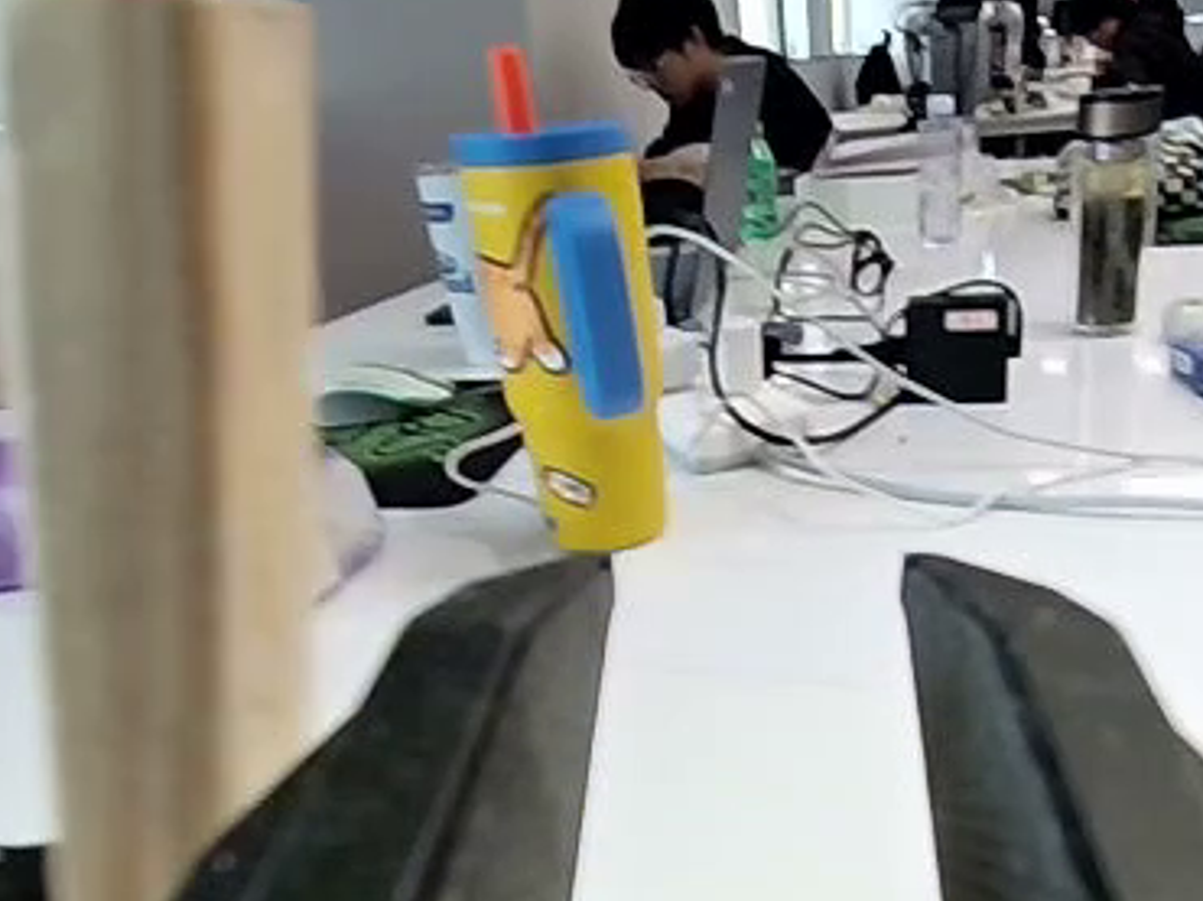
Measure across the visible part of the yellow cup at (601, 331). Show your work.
Actual size ≈ 7.2 cm
Edge pixels: (498, 351), (658, 321)
Apparent size = √((658 − 498)² + (351 − 321)²) = 163 px
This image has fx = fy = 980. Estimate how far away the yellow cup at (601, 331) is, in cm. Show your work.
Distance = focal length × actual size ÷ apparent size = 980 × 7.2 ÷ 163 = 43.3 cm
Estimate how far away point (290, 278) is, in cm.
9.4
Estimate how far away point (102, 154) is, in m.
0.082
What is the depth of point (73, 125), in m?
0.081
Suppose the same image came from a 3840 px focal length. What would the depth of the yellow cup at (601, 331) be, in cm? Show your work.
Distance = focal length × actual size ÷ apparent size = 3840 × 7.2 ÷ 163 = 169.6 cm
